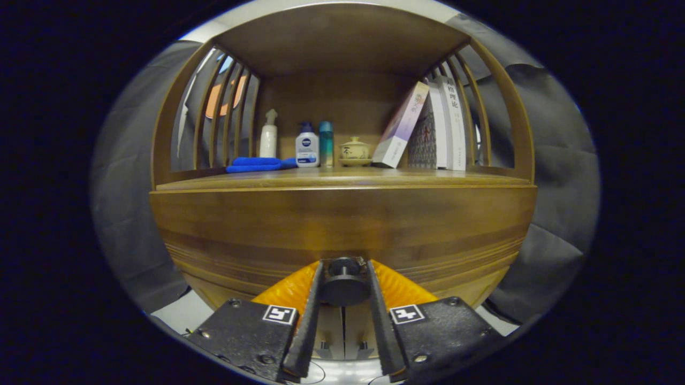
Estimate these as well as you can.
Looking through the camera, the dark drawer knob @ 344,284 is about 0.101 metres away.
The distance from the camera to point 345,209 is 0.134 metres.
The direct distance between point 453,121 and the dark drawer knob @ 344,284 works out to 0.426 metres.
